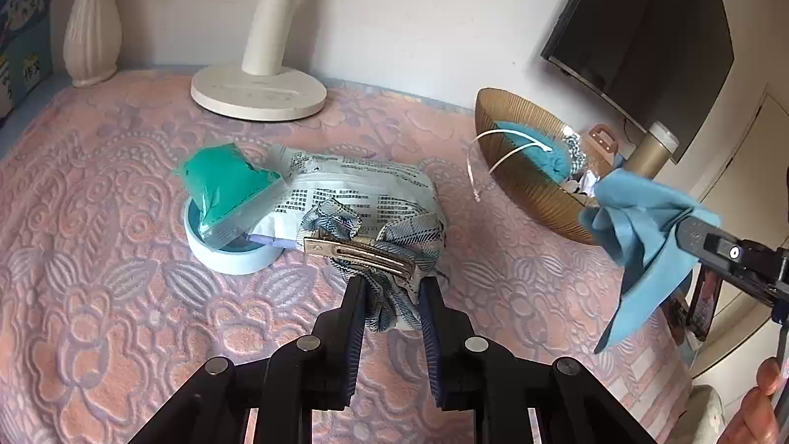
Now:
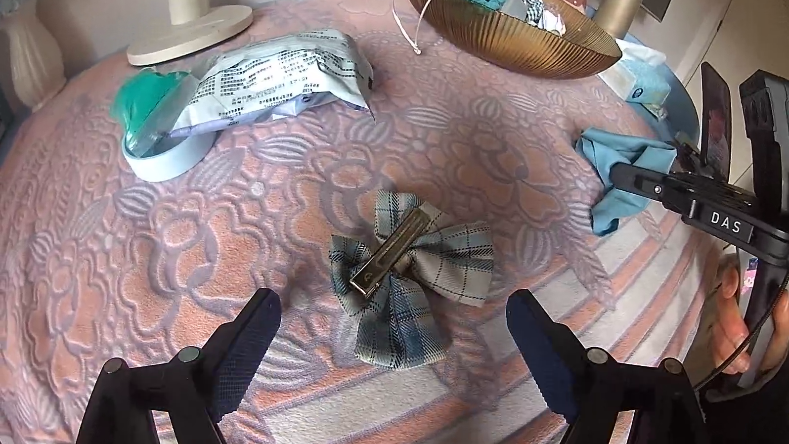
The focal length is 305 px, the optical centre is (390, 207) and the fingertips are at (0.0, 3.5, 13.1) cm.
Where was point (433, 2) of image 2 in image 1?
[508, 160]
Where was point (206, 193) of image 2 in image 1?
[274, 307]
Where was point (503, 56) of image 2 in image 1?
[547, 220]
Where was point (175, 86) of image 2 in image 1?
[265, 187]
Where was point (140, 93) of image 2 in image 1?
[226, 179]
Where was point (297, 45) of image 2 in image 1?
[398, 192]
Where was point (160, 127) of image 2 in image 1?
[239, 224]
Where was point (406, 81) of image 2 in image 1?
[463, 229]
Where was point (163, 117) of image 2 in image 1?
[245, 215]
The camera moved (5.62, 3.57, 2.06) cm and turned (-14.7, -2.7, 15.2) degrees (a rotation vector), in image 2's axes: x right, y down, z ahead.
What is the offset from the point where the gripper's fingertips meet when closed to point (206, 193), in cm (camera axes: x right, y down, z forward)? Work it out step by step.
Same point in image 1: (274, 307)
Lens distortion: too large to triangulate
Estimated depth ≈ 14.5 cm
Right of the camera ≈ -10.1 cm
Down from the camera ≈ -0.8 cm
Offset = (right, down, depth) - fingertips = (-10.1, -0.8, 14.5) - (0.0, 3.5, 13.1) = (-10.1, -4.3, 1.4) cm
If I closed now, would that point be between the fingertips? no
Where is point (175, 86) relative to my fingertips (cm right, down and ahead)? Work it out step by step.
Same point in image 1: (265, 187)
Lens distortion: too large to triangulate
Estimated depth ≈ 13.0 cm
Right of the camera ≈ -12.1 cm
Down from the camera ≈ -6.8 cm
Offset = (right, down, depth) - fingertips = (-12.1, -6.8, 13.0) - (0.0, 3.5, 13.1) = (-12.1, -10.3, -0.1) cm
If I closed now, would that point be between the fingertips? no
